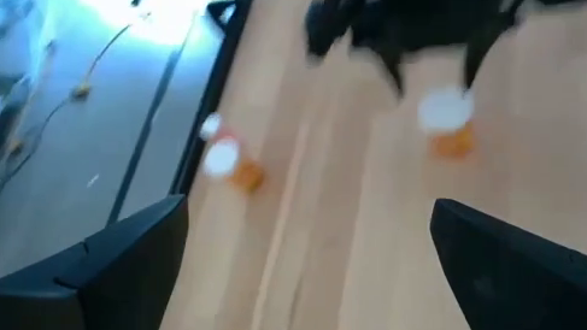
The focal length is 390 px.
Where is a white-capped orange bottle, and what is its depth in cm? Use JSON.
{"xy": [445, 113], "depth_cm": 34.2}
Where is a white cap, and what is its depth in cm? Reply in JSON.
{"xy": [222, 157], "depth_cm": 44.7}
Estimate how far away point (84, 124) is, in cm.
237.3
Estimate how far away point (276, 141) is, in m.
0.506
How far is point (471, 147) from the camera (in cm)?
38.4
